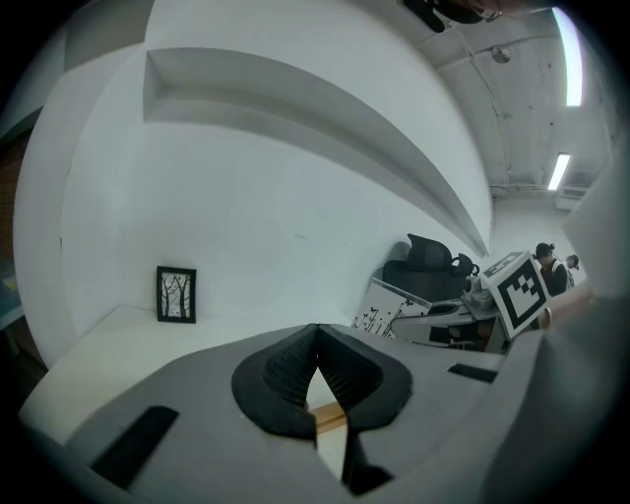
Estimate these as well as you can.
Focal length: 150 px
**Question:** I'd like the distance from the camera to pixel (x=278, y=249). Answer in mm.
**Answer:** About 444 mm

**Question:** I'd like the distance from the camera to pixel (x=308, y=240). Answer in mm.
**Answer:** About 483 mm

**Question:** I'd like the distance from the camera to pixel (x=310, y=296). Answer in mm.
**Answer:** About 512 mm

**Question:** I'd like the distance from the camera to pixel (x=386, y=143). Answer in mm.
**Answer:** About 494 mm

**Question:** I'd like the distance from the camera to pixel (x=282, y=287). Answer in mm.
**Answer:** About 462 mm

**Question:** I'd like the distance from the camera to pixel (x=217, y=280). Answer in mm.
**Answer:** About 375 mm

